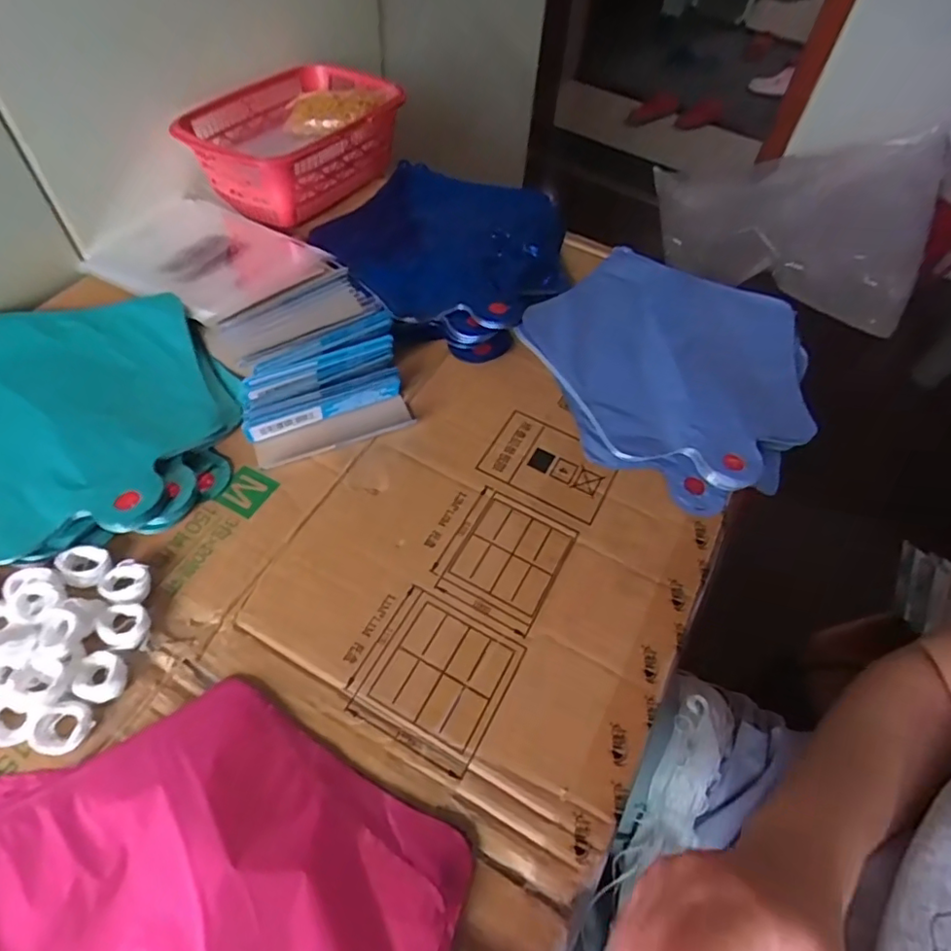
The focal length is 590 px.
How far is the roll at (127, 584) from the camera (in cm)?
35.3
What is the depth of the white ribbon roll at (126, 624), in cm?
33.8
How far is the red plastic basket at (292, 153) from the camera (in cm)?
61.3
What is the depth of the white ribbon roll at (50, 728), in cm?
31.0
